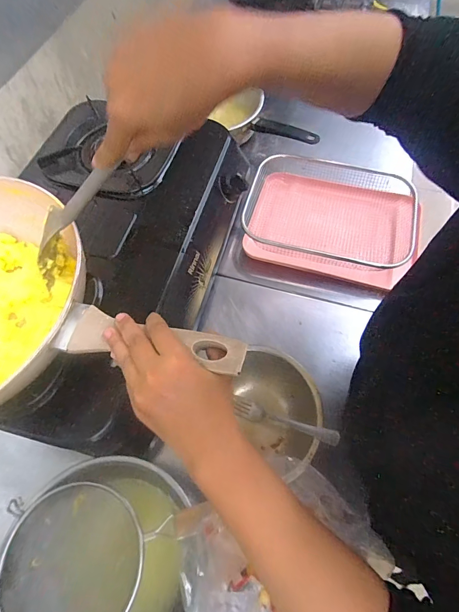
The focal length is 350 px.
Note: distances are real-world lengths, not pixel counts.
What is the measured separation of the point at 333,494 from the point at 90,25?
4.227 feet

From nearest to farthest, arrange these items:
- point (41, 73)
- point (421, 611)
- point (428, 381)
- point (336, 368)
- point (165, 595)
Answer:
point (421, 611) → point (428, 381) → point (165, 595) → point (336, 368) → point (41, 73)

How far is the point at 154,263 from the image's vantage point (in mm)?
530

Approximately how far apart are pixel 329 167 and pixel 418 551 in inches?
23.20

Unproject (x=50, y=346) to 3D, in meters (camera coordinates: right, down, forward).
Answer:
(-0.171, 0.038, 0.347)

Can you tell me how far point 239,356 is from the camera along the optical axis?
29.4cm

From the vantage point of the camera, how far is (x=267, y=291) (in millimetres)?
606

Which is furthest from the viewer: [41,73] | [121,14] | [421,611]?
[121,14]

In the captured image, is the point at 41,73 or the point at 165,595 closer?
the point at 165,595

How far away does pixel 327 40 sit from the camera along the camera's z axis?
263mm

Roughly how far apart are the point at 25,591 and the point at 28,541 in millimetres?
46

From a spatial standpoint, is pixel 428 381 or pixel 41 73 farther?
pixel 41 73

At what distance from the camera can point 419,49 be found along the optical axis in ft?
0.881

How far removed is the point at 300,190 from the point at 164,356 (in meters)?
0.518

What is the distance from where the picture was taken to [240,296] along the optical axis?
0.608m

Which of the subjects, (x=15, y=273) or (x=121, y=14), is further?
(x=121, y=14)

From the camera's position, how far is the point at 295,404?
0.495 metres

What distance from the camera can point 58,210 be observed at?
1.204ft

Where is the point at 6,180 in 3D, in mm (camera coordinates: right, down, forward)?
(-273, -155, 439)

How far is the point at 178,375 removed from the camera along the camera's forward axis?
284mm

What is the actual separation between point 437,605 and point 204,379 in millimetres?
252

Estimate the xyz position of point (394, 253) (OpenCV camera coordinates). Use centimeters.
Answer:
(29.4, -9.4, 60.5)

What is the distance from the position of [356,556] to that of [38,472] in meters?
0.442
